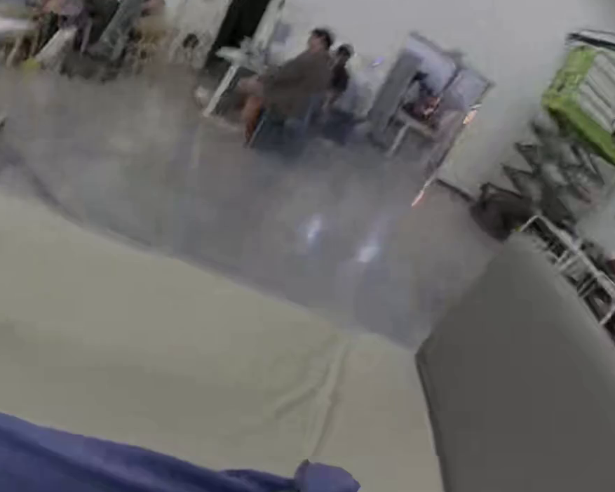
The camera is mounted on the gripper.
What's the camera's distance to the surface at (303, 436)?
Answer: ~77.1 centimeters
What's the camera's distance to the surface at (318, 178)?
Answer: ~398.1 centimeters
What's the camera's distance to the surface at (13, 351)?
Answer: ~62.3 centimeters
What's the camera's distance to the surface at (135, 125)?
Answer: ~318.6 centimeters
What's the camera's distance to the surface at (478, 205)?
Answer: ~619.6 centimeters
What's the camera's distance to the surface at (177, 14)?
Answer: ~566.9 centimeters
